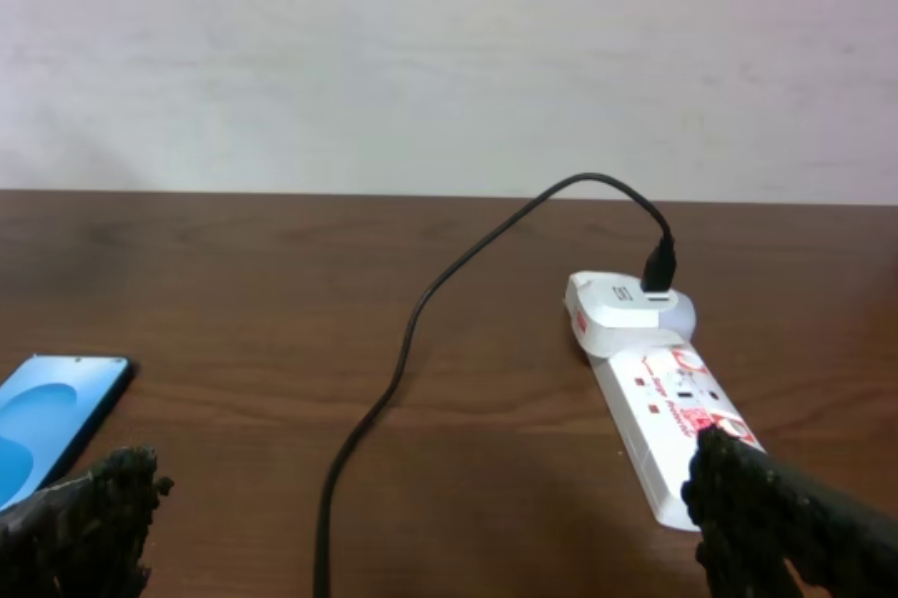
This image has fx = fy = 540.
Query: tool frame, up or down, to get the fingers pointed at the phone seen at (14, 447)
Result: down
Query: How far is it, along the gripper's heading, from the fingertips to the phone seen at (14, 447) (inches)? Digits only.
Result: 6.2
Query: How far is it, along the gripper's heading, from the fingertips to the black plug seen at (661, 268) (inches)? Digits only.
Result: 9.4
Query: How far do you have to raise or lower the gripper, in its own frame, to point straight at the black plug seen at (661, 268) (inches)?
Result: down by 2.0
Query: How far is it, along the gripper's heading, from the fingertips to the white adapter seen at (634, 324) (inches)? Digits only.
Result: 8.5
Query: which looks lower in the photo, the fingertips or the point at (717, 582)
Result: the point at (717, 582)
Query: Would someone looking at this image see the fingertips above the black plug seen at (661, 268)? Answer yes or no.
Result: no
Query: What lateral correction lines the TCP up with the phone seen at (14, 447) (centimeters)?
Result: left by 21.4
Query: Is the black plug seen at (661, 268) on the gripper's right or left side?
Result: right
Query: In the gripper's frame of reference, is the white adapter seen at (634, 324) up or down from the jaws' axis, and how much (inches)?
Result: down by 3.1
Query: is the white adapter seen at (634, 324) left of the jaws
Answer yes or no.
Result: no
